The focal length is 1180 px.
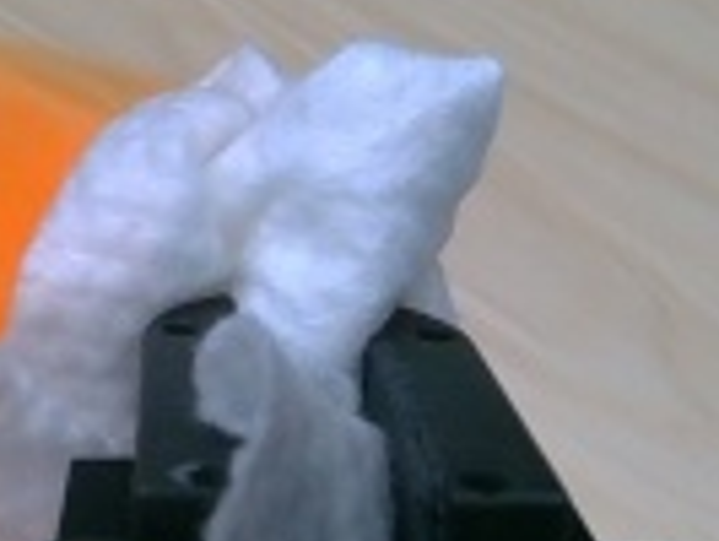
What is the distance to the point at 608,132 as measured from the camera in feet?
0.90

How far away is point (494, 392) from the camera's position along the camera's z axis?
8.9 cm

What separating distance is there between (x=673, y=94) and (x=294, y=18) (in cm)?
9.2

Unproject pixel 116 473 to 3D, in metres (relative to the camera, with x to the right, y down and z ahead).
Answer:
(-0.018, 0.015, 0.084)

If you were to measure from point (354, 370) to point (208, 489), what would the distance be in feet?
0.08

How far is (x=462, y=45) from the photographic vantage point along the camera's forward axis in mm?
294

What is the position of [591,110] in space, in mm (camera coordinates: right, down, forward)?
(51, -36, 279)

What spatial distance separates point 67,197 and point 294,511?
1.48 inches

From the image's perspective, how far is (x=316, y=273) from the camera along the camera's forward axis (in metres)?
0.10

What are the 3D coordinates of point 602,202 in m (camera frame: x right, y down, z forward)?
(0.050, -0.014, 0.258)

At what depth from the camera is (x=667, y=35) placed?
11.80 inches

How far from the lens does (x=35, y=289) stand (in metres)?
0.10

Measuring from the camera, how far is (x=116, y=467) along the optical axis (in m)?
0.09

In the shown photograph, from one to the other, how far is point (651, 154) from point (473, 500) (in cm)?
20.8

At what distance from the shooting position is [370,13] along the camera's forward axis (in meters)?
0.30

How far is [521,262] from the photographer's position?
0.25 m

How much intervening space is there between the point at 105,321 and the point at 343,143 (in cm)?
2.5
